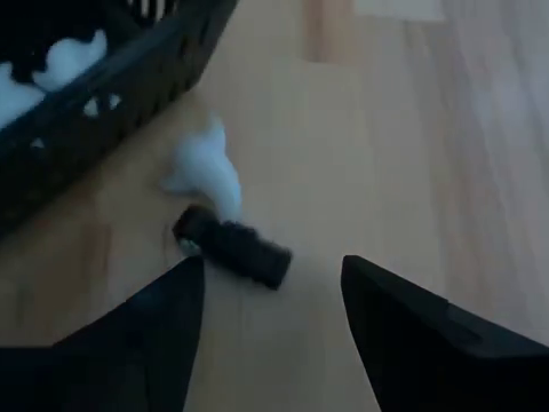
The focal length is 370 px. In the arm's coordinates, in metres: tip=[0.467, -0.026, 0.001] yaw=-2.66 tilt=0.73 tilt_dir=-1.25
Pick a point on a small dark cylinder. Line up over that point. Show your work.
Small dark cylinder: at (233, 245)
Going straight down, the gripper lands at: (270, 273)
Offset right in the picture ≈ -0.012 m
Offset up in the picture ≈ 0.007 m
Picture right, in the arm's axes = (cos(yaw), sin(yaw)) = (cos(-2.66), sin(-2.66)) = (-0.886, -0.463)
Picture up, in the arm's axes = (-sin(yaw), cos(yaw)) = (0.463, -0.886)
Move = offset right * picture right + offset up * picture up = -0.012 * (-0.886, -0.463) + 0.007 * (0.463, -0.886) = (0.014, -0.001) m
Goal = tip + move = (0.467, -0.026) + (0.014, -0.001) = (0.481, -0.027) m
Length of the move = sqrt(0.014^2 + (-0.001)^2) = 0.014 m
Lined up already (within 0.02 m)? 0.014 < 0.02, so yes
